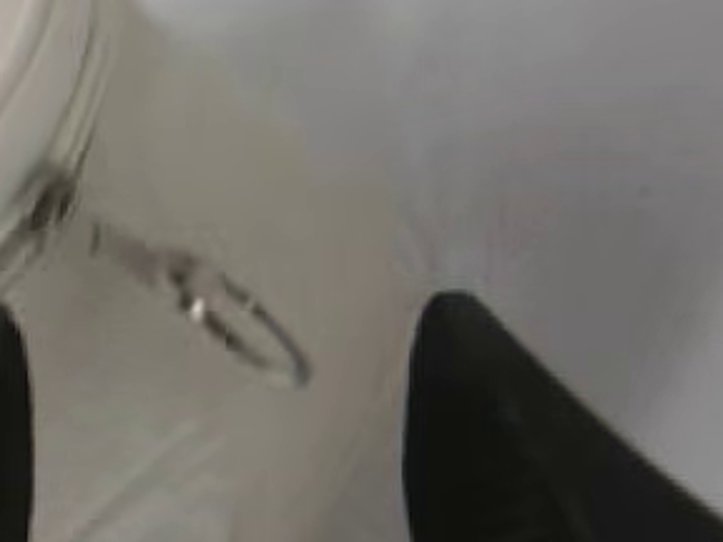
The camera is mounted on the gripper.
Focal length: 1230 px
Estimate the real-world distance between point 382,412 and point 581,417. A rough figure will do.

177 millimeters

Find the depth of point 307,432. A rough figure will do.

266 millimeters

Find the distance between point 686,204 and the camera. A rough figure will do.

257 millimeters

how far is point 307,432 from point 686,204 in real life
A rough figure will do.

91 millimeters

Work out how far point 340,139 is from point 425,23. A rough figure will do.

35 millimeters

Am I right that point 581,417 is closer to the camera than point 382,412, or not? Yes or no?

Yes

